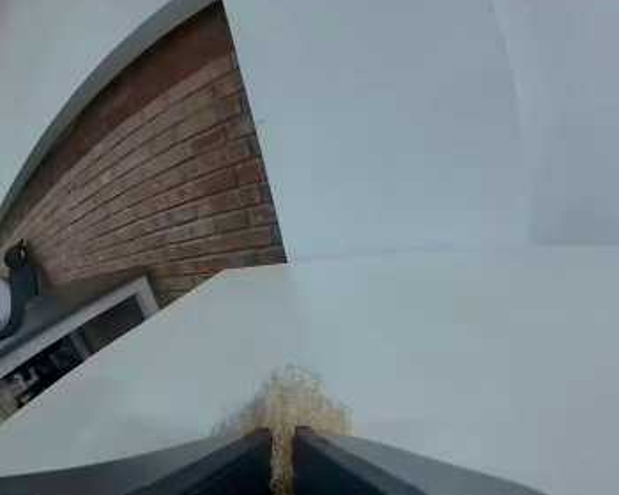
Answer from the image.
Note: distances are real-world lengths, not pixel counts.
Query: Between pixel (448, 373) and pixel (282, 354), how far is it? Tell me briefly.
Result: Approximately 5.3 inches.
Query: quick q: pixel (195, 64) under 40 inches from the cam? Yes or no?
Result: yes
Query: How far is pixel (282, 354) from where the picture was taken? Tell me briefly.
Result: 8.7 inches.
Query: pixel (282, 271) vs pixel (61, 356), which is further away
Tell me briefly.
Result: I think pixel (61, 356).
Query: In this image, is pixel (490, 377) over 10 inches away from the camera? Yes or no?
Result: no
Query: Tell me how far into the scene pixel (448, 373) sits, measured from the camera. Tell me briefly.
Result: It's roughly 6.4 inches from the lens.
